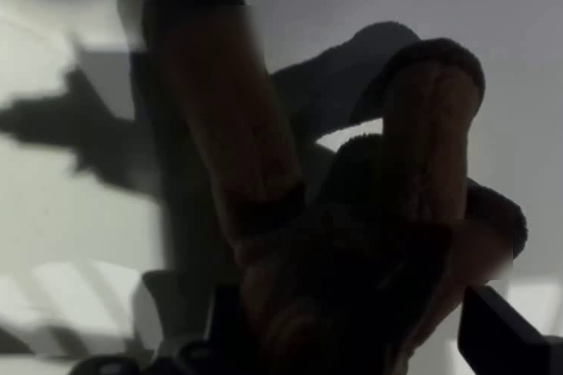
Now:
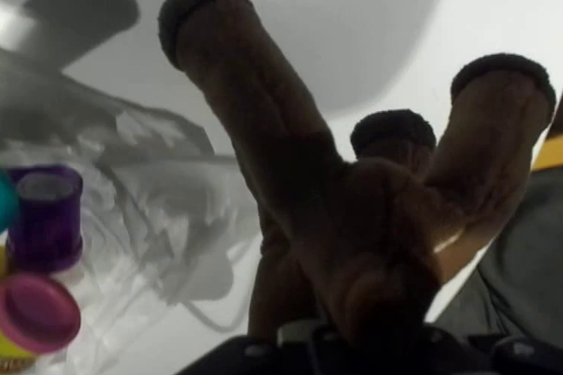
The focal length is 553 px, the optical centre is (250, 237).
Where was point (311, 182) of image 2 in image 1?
moved
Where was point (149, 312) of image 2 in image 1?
out of view
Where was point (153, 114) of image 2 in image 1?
out of view
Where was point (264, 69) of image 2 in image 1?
moved
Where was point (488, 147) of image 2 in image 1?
moved
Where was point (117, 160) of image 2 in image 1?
out of view
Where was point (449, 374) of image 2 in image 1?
on the gripper
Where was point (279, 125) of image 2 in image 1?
moved
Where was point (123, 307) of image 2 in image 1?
out of view
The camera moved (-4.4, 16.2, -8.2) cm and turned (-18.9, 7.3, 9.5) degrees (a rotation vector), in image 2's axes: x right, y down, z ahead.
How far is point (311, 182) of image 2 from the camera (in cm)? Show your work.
Match in image 1: it moved, so can't triangulate
Depth ~ 14.1 cm
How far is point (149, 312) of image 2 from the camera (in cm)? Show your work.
Match in image 1: out of view, so can't triangulate
Depth ~ 41.9 cm
